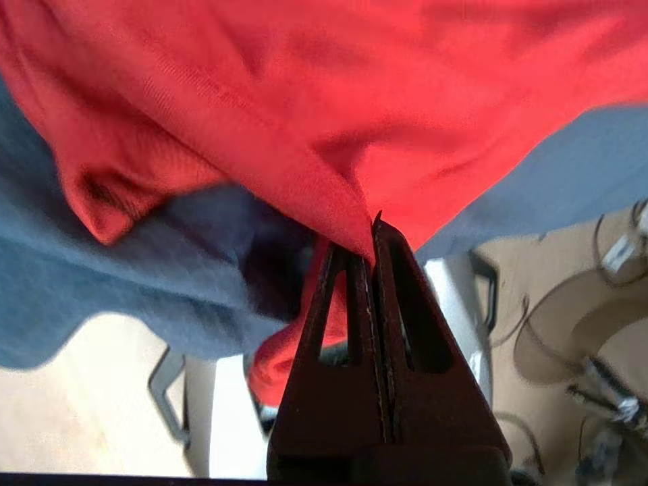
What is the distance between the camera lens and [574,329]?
123.0 centimetres

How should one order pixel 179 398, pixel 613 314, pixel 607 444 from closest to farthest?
pixel 179 398 → pixel 613 314 → pixel 607 444

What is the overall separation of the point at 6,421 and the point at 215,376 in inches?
19.13

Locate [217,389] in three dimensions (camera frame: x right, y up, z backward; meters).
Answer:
(-0.155, -0.214, -0.640)

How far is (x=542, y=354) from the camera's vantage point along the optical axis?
1.23 meters

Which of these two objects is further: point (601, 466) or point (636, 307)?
point (601, 466)

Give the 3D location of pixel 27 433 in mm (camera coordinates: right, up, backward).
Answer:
(-564, -362, -831)

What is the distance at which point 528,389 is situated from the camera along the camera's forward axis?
127.6cm

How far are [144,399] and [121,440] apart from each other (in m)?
0.11

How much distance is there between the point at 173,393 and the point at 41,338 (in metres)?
0.54

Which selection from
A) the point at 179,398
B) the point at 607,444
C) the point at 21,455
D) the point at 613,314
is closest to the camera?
the point at 179,398

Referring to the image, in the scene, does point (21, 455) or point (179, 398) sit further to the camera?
point (21, 455)

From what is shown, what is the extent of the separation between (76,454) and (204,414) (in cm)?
42.9

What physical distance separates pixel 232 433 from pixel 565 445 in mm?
1279

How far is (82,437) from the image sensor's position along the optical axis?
876mm

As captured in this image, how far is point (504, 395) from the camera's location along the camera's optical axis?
125.7cm

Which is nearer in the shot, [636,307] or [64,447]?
[64,447]

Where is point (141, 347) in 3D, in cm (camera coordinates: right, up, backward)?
(-35.1, -20.2, -84.6)

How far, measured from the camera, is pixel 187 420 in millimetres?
668

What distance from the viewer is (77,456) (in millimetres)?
886

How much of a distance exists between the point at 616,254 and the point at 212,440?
3.599 feet

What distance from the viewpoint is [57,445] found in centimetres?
86.0

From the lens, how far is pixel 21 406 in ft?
2.65
